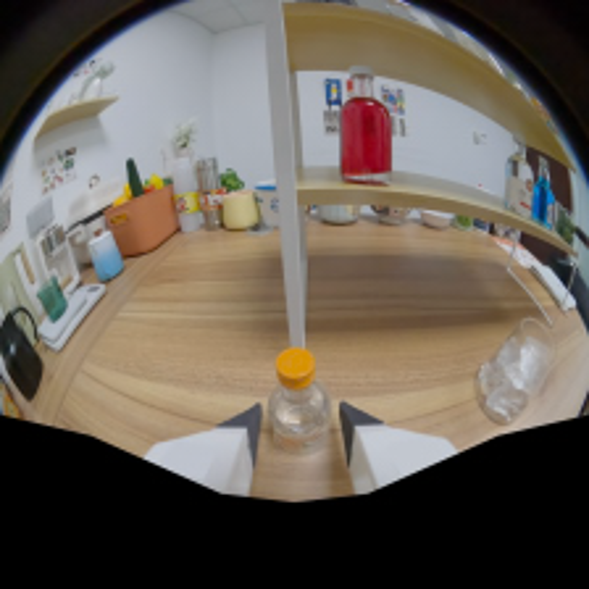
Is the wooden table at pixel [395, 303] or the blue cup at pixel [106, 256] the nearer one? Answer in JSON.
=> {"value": "wooden table"}
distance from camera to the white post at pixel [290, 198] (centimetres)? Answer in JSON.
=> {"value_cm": 12.9}
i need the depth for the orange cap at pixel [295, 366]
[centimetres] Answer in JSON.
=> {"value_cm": 10.1}
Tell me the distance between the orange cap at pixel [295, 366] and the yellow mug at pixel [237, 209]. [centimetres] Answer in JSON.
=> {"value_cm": 49.9}
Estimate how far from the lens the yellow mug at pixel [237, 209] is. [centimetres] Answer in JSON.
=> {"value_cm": 51.6}
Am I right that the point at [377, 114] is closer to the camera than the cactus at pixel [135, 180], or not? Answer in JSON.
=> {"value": true}
